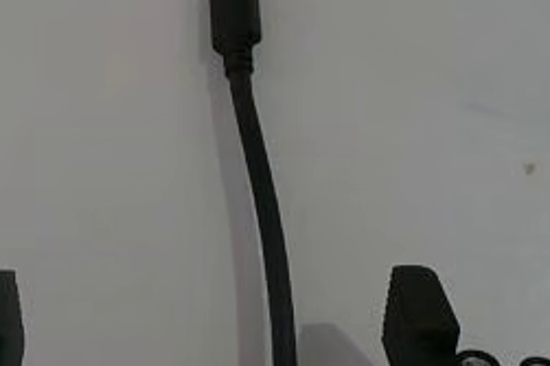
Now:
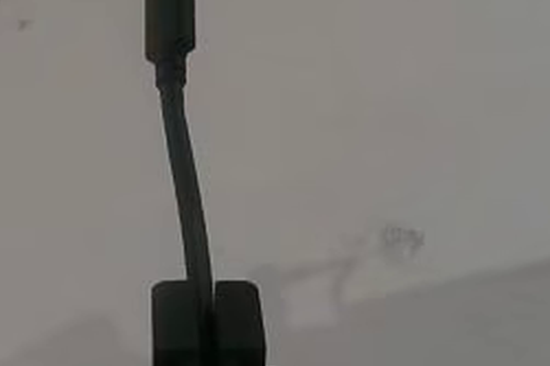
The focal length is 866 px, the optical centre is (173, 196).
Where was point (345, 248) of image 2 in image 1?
out of view
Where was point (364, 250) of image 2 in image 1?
out of view
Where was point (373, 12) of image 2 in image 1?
out of view
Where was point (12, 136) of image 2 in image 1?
out of view
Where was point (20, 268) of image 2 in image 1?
out of view
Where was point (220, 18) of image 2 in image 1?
out of view
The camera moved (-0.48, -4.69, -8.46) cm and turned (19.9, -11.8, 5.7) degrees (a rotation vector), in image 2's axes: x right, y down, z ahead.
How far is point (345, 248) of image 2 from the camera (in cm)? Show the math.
Match in image 1: out of view, so can't triangulate
Depth ≈ 34.9 cm
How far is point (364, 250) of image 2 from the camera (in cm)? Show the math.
Match in image 1: out of view, so can't triangulate
Depth ≈ 34.5 cm
